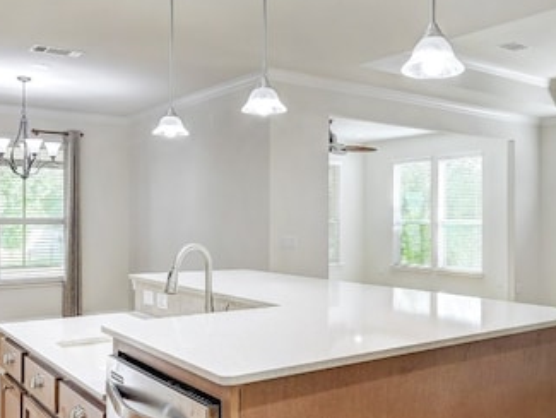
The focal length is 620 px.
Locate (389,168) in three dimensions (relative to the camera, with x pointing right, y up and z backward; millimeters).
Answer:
(1728, 620, -9437)

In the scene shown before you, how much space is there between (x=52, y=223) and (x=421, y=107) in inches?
182

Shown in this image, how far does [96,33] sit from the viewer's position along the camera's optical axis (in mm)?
4429

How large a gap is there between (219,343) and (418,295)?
1108 mm

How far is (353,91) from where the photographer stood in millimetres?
5786

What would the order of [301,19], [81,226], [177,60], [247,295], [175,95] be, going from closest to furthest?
[247,295] < [301,19] < [177,60] < [175,95] < [81,226]

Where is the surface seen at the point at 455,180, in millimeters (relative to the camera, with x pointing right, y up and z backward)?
(2462, 391, -8326)

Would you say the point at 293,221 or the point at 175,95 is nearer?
the point at 293,221

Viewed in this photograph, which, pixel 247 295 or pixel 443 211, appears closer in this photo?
pixel 247 295

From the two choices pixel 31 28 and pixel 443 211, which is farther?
pixel 443 211

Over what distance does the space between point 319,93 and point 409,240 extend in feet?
13.6

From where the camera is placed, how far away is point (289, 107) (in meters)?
5.43

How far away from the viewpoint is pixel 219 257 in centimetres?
598

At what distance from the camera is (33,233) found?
776 centimetres

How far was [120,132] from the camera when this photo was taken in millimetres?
8169

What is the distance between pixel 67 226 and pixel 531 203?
5.64m

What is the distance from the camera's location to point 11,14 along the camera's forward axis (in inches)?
161

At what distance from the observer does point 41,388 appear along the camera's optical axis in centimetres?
227

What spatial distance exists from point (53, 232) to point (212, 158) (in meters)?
2.79

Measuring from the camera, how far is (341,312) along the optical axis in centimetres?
213

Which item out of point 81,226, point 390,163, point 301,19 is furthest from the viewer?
point 390,163

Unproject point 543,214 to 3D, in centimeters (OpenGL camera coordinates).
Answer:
(331, -7, -739)

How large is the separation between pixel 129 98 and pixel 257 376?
595 centimetres
